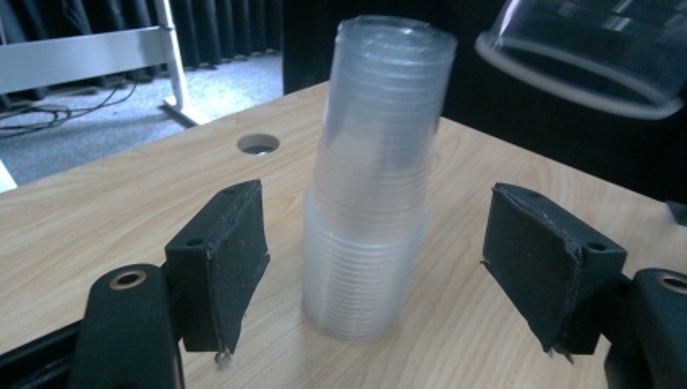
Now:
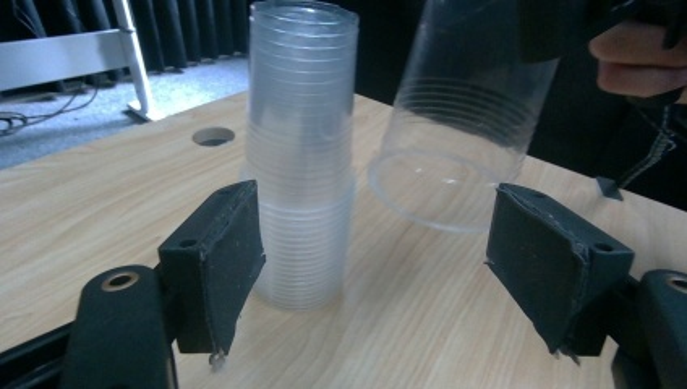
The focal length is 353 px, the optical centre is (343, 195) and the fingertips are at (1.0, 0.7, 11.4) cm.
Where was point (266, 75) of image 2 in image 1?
[346, 101]
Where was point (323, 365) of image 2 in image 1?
out of view
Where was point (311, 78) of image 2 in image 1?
[396, 108]
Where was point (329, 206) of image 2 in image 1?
[400, 242]
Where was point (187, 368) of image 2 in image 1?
out of view
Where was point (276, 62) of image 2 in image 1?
[359, 89]
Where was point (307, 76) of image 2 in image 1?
[391, 106]
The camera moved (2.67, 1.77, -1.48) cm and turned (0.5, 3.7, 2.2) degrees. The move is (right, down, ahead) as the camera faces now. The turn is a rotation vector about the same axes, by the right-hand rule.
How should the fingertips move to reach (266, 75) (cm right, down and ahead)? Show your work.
Same point in image 1: (346, 101)
Lens distortion: small
Corrected for the turn = (346, 101) rotated by (-0.5, -3.7, -2.2) degrees = (320, 105)
Shift in x = 320 - 266 = 54 px
Pixels from centre = 320 - 343 = -23 px
Depth = (focal length * move right - pixels from centre * move ahead) / shift = (353 * 2.67 - (-23) * (-1.48)) / 54 = (942.51 - 34.04) / 54 = 908.47 / 54 = 16.8 cm
Right of the camera = (x - centre x) * depth / focal length = (266 - 343) * 16.8 / 353 = -3.7 cm
Down from the camera = (y - centre y) * depth / focal length = (75 - 195) * 16.8 / 353 = -5.7 cm
From the fingertips = (right, down, depth) - fingertips = (-3.7, -5.7, 16.8) - (1.0, 0.7, 11.4) = (-4.7, -6.4, 5.4) cm
Would closing now pinch that exact spot? no
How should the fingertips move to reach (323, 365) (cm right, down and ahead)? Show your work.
Same point in image 1: out of view, so can't triangulate
Estimated depth ~ 21.8 cm
Right of the camera = (x - centre x) * depth / focal length = (323 - 343) * 21.8 / 353 = -1.2 cm
Down from the camera = (y - centre y) * depth / focal length = (365 - 195) * 21.8 / 353 = 10.5 cm
From the fingertips = (right, down, depth) - fingertips = (-1.2, 10.5, 21.8) - (1.0, 0.7, 11.4) = (-2.2, 9.8, 10.4) cm
Would closing now pinch that exact spot? no
